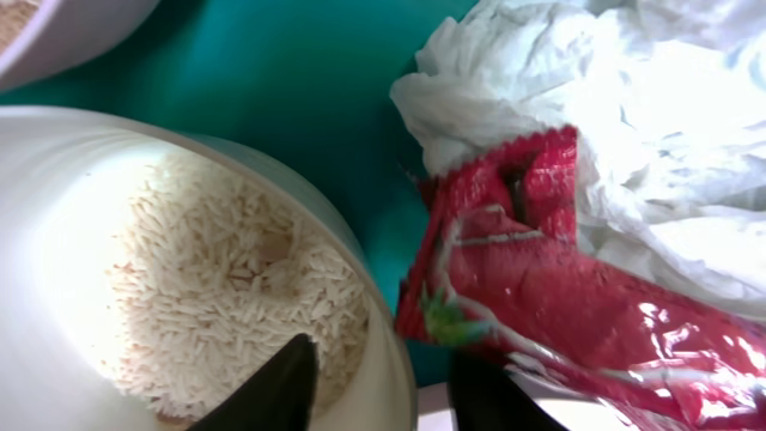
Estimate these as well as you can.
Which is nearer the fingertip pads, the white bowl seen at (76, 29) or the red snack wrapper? The red snack wrapper.
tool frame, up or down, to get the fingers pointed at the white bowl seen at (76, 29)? Up.
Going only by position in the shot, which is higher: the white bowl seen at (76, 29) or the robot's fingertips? The white bowl seen at (76, 29).
